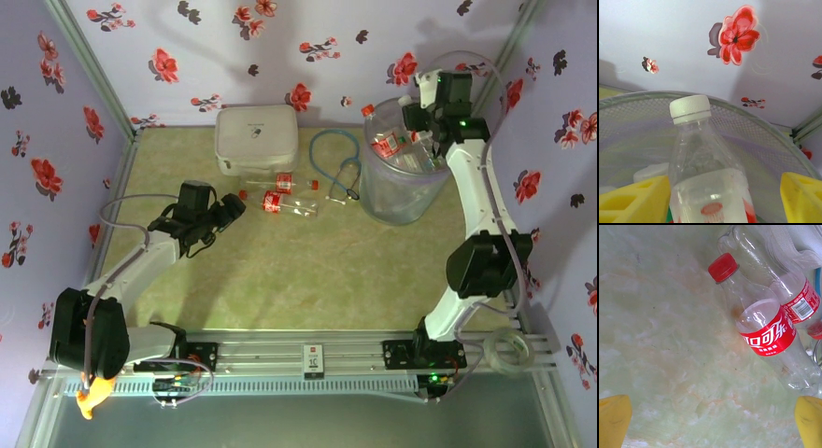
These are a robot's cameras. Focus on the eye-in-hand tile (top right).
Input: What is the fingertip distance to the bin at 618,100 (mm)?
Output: 115
